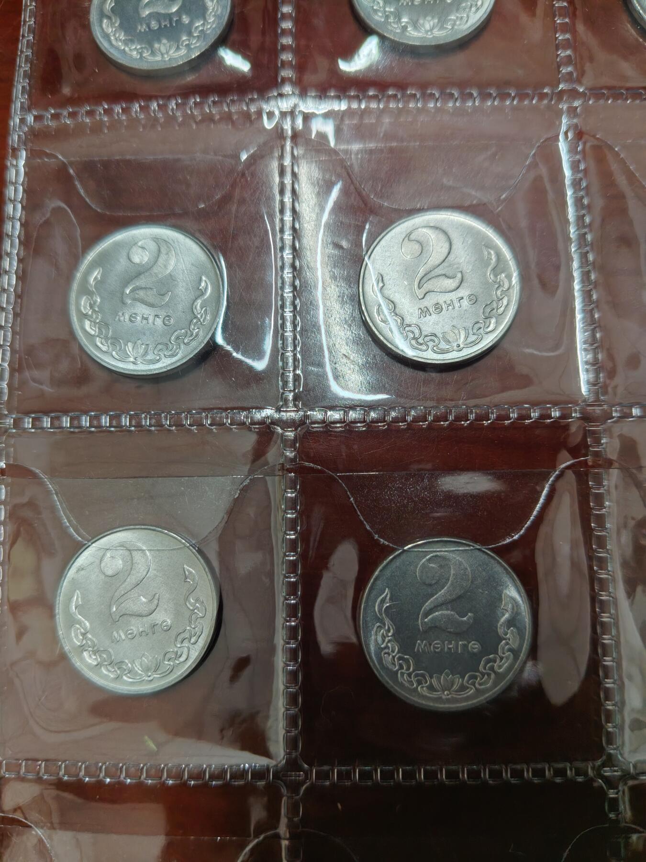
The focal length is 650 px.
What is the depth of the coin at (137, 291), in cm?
8.3
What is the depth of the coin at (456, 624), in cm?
7.7
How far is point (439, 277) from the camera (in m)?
0.082
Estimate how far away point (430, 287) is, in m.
0.082
